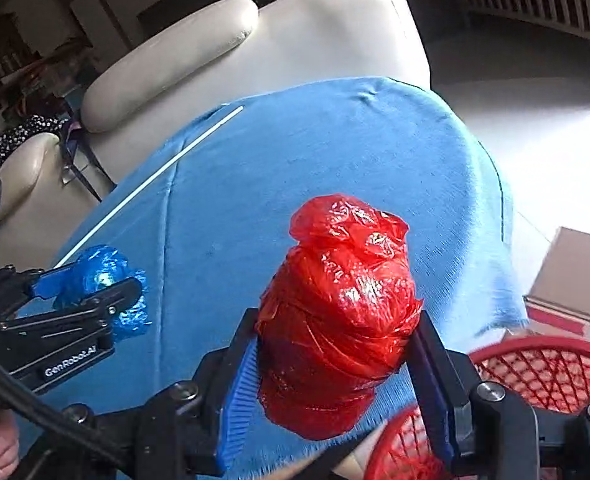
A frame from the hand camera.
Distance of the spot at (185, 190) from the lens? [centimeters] 65.6
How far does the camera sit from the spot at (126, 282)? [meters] 0.245
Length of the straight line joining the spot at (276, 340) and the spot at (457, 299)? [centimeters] 21.7
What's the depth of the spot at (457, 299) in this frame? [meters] 0.276
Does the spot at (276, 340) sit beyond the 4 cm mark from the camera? Yes
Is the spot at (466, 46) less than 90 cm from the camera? No
